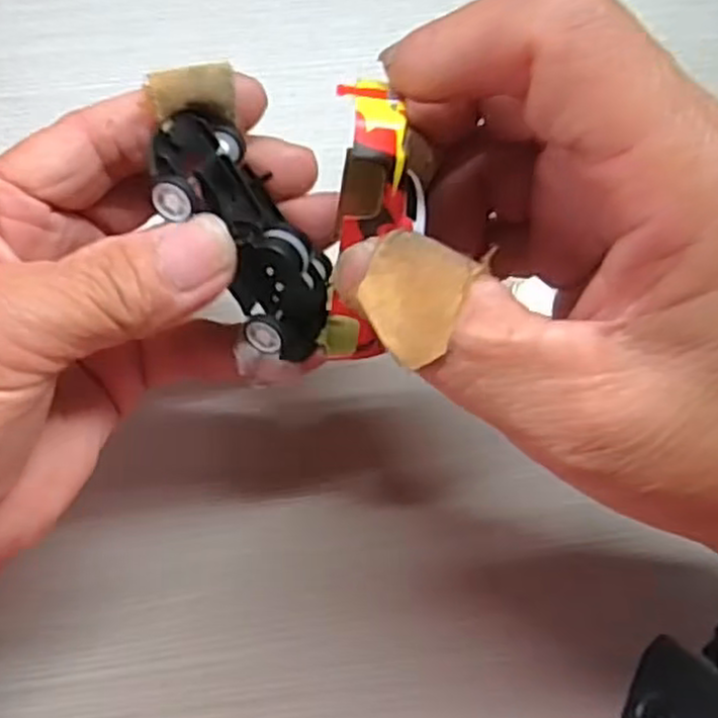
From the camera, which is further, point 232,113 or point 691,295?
point 232,113

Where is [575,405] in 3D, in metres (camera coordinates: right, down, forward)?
(0.036, 0.008, 0.142)

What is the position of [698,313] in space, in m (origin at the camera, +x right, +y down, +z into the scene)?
(0.054, -0.008, 0.139)

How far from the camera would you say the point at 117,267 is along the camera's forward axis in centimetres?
15.1

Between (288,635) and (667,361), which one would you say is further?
(288,635)

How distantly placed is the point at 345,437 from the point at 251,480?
0.034 metres

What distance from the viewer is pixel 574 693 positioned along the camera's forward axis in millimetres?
259

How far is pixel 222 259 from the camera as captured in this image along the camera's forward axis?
6.15 inches

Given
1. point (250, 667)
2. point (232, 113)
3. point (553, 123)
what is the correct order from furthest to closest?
1. point (250, 667)
2. point (232, 113)
3. point (553, 123)

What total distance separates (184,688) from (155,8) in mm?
228

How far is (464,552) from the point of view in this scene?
0.827ft

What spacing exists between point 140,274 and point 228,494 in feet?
0.354

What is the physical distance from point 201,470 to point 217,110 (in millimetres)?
118

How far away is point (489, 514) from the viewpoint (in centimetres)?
25.4

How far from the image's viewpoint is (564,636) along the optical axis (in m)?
0.259

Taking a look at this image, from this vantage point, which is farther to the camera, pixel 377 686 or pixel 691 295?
pixel 377 686

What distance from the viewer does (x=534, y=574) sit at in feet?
0.842

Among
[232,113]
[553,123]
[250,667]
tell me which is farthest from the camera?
[250,667]

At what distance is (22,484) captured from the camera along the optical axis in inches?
6.27

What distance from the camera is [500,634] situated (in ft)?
0.837

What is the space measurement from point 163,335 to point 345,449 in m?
0.084

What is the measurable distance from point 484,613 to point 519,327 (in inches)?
5.56

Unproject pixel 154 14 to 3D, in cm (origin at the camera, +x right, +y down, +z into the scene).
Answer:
(-7.3, -12.2, 25.1)
